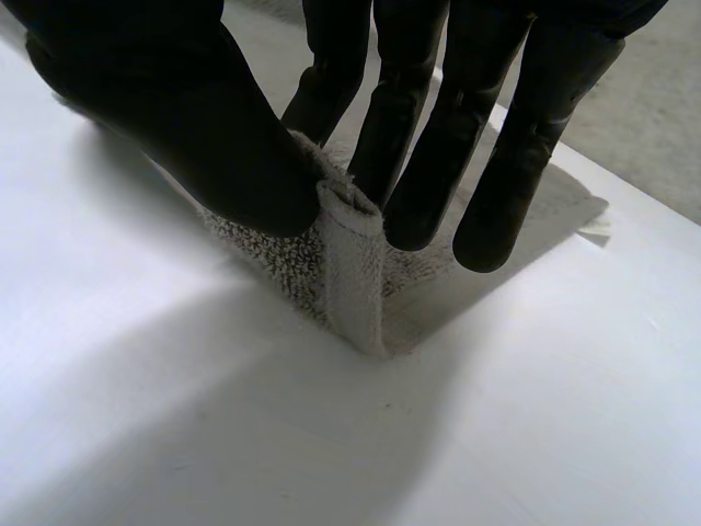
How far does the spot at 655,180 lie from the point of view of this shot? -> 52.7 centimetres
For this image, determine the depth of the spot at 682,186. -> 51.2 centimetres
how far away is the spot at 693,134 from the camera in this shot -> 49.3 centimetres
